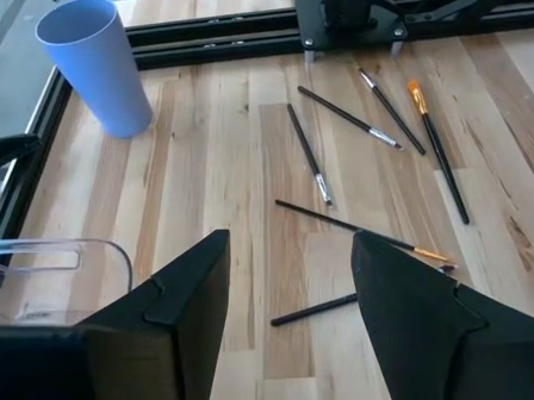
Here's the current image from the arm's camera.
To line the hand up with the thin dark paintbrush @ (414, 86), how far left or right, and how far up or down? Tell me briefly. 162mm right and 17mm up.
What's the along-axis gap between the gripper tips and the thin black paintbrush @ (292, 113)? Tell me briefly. The thin black paintbrush @ (292, 113) is 335mm ahead.
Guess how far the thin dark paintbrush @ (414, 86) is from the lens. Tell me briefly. I'd say 430mm.
